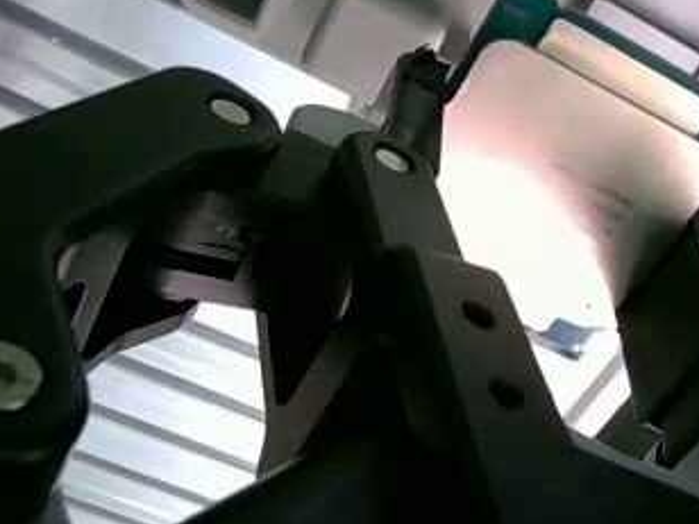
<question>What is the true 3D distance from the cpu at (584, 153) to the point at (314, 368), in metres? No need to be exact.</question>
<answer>roughly 0.06 metres</answer>
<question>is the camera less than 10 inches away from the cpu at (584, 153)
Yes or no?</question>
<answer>yes</answer>
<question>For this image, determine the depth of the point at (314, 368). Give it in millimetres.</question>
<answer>roughly 103 millimetres</answer>
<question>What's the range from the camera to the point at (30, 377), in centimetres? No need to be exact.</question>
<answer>roughly 7 centimetres</answer>
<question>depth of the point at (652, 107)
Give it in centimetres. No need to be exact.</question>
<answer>roughly 14 centimetres</answer>
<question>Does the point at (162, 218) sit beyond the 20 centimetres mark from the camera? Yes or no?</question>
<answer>no</answer>
